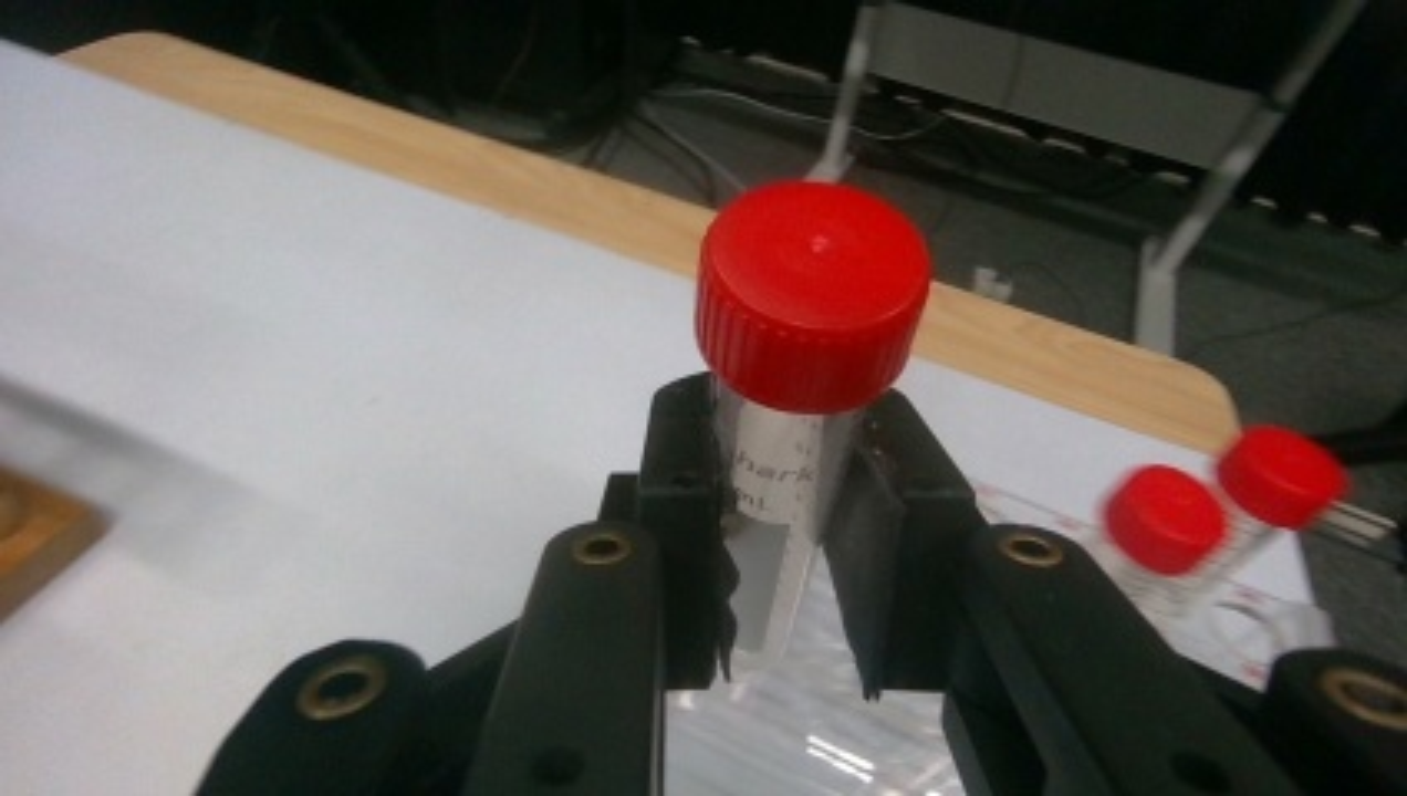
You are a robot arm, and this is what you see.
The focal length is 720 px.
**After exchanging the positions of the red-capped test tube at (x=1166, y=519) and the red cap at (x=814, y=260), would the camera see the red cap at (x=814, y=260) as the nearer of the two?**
no

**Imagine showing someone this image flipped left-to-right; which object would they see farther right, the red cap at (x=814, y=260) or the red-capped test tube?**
the red cap

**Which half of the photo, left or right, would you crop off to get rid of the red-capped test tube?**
right

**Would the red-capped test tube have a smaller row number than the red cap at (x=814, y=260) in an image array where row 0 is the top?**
no

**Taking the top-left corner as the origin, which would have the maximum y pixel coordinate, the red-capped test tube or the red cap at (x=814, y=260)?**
the red-capped test tube

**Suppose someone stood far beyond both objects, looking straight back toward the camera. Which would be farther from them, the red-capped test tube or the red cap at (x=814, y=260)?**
the red cap

